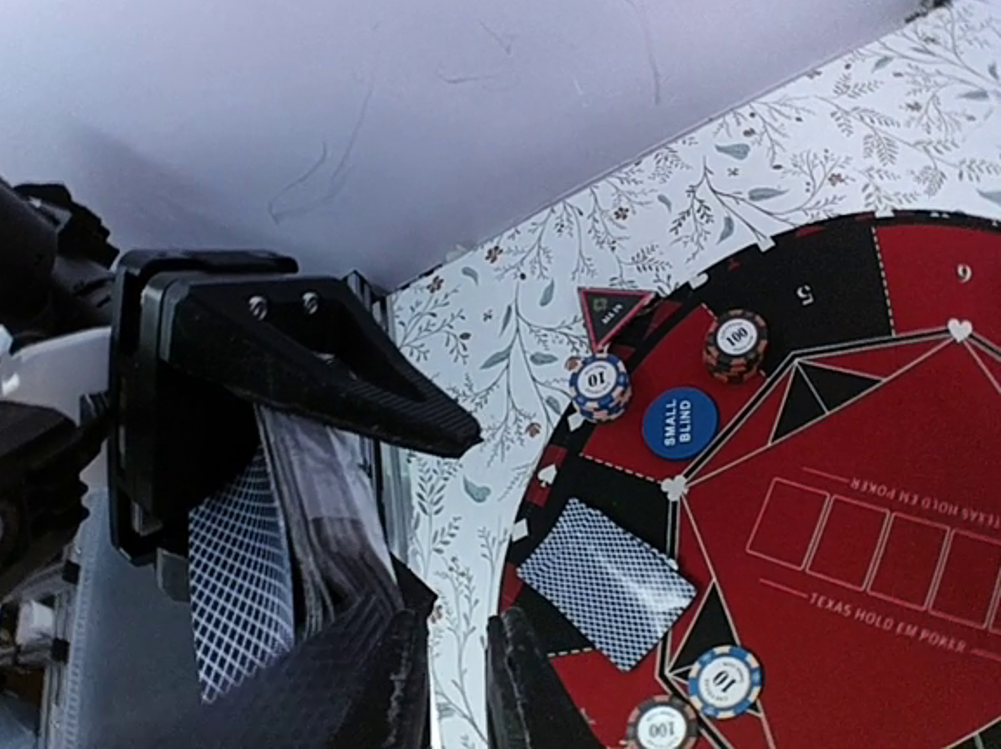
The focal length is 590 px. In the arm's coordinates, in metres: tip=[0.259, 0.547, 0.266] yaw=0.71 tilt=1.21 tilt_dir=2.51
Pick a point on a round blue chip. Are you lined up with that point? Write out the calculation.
Round blue chip: at (679, 423)
Going straight down, the gripper lands at: (698, 687)
Error right in the image ≈ 0.020 m (measured parallel to the ground, though from here the point appears left of the landing spot)
Error up in the image ≈ 0.158 m
Image right, in the arm's axes = (cos(yaw), sin(yaw)) = (cos(0.71), sin(0.71)) = (0.758, 0.652)
Image up, in the arm's axes = (-sin(yaw), cos(yaw)) = (-0.652, 0.758)
Move = error right · image right + error up · image up = 0.020 · (0.758, 0.652) + 0.158 · (-0.652, 0.758) = (-0.088, 0.133) m
Target = tip + move = (0.259, 0.547) + (-0.088, 0.133) = (0.171, 0.680) m
Length of the move = √((-0.088)² + 0.133²) = 0.159 m
Lined up (within 0.02 m)? 0.159 ≥ 0.02, so no
